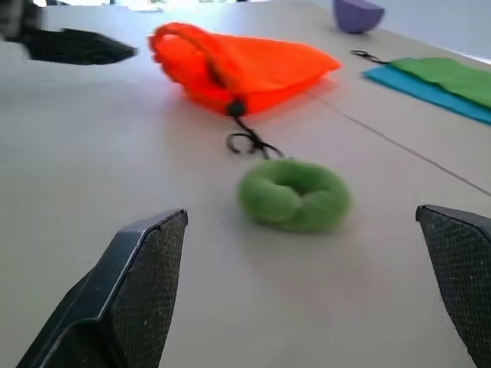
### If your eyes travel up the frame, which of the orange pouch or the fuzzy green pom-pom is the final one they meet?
The orange pouch.

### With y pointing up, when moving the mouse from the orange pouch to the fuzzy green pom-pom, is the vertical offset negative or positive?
Negative.

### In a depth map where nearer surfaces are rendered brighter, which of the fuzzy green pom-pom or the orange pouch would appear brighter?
The fuzzy green pom-pom.

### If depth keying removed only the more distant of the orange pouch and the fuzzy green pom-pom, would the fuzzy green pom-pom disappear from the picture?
No.

